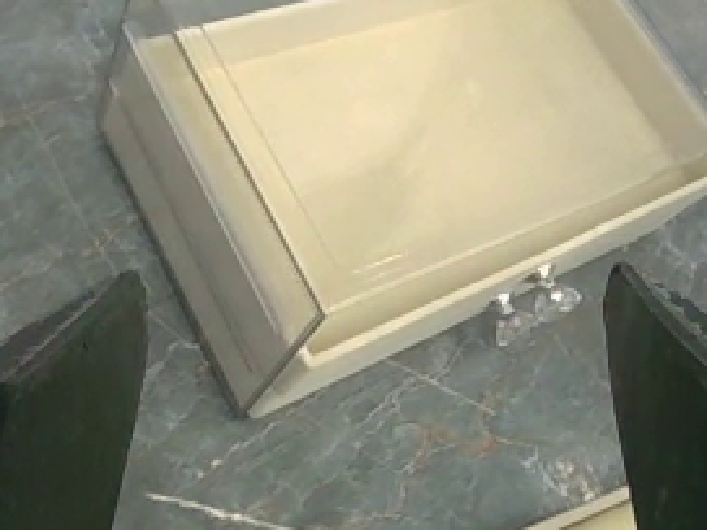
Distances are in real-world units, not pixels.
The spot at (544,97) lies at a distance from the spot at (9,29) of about 23.2cm.
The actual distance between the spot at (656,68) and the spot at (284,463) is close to 23.8cm.
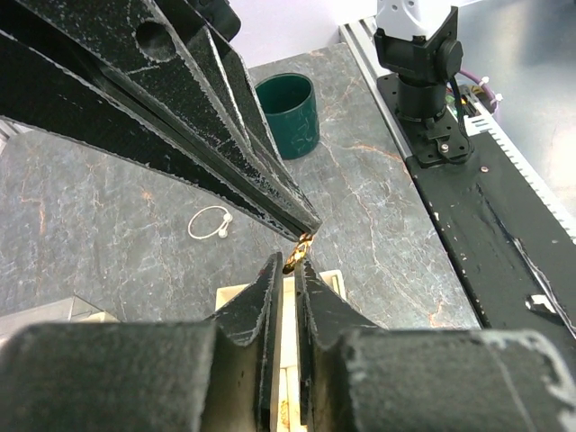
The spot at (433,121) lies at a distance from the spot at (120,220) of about 45.8cm.
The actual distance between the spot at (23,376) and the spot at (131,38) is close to 7.4cm.
